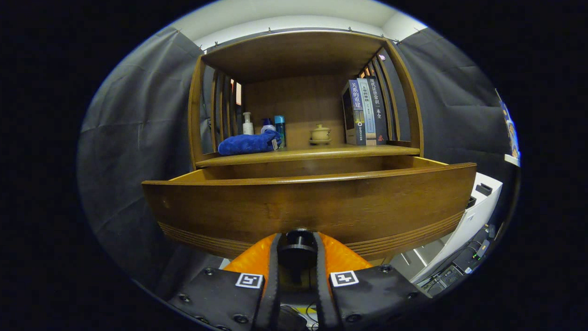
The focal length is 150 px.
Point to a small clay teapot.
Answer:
(320,133)

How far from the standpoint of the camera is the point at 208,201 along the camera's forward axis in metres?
0.145

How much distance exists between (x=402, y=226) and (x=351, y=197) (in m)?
0.087

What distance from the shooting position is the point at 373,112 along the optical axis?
1.340 feet

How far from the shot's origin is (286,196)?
135 mm

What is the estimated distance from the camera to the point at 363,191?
0.421 feet

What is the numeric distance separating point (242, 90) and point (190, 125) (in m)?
0.409

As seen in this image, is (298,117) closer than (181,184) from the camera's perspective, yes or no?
No

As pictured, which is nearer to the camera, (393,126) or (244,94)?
(393,126)

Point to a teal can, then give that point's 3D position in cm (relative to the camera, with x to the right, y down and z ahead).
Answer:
(279, 129), at (-5.8, -16.5, 59.1)

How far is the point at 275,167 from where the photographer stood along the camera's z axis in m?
0.354

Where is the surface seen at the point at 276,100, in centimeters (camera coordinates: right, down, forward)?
(-7.8, -33.5, 62.7)

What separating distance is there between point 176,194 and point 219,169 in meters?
0.216

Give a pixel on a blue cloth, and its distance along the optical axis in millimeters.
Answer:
(249,143), 419 millimeters

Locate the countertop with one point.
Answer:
(312,151)

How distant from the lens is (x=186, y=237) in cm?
16.2

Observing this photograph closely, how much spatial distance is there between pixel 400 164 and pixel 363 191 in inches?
9.83

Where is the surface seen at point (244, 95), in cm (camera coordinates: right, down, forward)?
(-23.4, -38.4, 62.9)

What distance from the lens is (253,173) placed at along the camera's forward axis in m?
0.363

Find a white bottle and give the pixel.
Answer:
[247, 123]

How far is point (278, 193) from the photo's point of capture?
5.33 inches

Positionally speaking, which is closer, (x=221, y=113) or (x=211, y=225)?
(x=211, y=225)

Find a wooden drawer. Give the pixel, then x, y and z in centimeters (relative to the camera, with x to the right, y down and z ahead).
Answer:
(312, 204), at (1.7, 4.1, 13.5)
